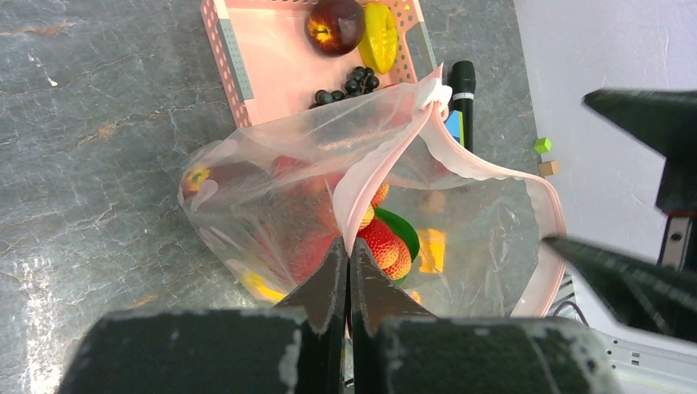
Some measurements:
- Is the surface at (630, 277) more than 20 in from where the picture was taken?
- No.
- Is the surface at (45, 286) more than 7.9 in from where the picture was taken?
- Yes.
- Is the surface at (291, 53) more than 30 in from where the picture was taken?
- No.
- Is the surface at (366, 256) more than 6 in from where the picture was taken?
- No.
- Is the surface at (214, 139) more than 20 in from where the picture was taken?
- No.
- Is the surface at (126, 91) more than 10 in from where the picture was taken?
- Yes.
